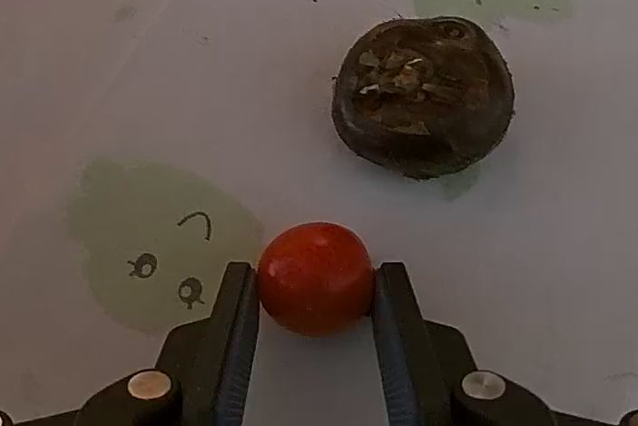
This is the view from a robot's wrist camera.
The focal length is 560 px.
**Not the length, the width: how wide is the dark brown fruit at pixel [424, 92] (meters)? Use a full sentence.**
Edge to edge, the dark brown fruit at pixel [424, 92] spans 0.044 meters.

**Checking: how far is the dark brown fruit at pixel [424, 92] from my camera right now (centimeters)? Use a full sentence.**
Looking through the camera, the dark brown fruit at pixel [424, 92] is about 12.9 centimeters away.

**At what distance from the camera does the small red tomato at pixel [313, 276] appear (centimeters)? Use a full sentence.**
From the lens, the small red tomato at pixel [313, 276] is about 11.5 centimeters away.

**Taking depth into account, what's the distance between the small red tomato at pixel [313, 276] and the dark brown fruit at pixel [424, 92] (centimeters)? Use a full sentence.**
The segment joining the small red tomato at pixel [313, 276] and the dark brown fruit at pixel [424, 92] has a length of 4.9 centimeters.

